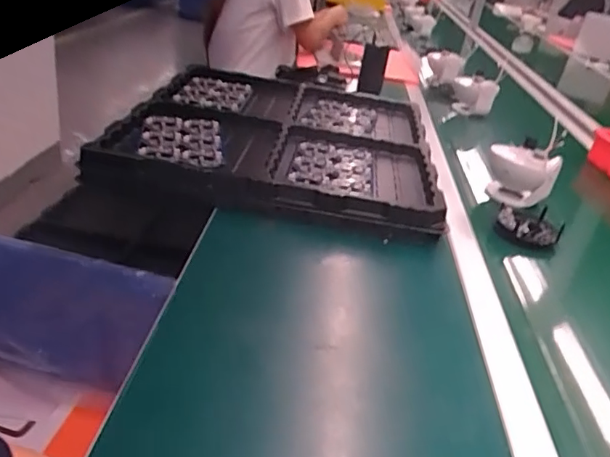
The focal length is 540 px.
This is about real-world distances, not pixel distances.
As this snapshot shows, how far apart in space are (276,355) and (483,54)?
4.800 feet

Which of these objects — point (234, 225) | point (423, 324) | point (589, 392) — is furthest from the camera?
point (234, 225)

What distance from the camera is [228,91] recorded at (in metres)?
1.15

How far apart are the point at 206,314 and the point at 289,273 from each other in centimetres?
12.4

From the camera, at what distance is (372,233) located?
76.4cm

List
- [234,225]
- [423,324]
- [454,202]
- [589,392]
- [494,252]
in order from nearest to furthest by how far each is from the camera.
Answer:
[589,392] < [423,324] < [234,225] < [494,252] < [454,202]

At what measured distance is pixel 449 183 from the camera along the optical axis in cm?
122.5

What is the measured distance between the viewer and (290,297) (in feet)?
2.10

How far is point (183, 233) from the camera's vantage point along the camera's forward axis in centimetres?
132.0

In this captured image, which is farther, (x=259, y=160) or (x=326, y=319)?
(x=259, y=160)

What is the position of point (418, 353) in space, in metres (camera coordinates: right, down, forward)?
(0.125, 0.138, 0.594)

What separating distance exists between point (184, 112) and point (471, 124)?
35.35 inches

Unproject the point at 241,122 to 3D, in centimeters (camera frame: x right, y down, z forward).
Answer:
(-11.8, -19.8, 100.6)

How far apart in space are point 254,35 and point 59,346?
111.8 cm

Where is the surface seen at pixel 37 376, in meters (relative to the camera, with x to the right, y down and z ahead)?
(-0.495, 0.274, 0.998)

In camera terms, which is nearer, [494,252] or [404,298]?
[404,298]

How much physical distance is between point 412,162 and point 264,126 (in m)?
0.28

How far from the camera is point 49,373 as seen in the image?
1.00m

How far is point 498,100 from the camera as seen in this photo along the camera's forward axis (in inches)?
59.14

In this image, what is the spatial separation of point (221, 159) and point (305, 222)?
0.19 meters

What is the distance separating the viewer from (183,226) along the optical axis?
51.07 inches

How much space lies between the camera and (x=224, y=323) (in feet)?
1.94

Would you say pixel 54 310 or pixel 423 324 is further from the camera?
pixel 54 310
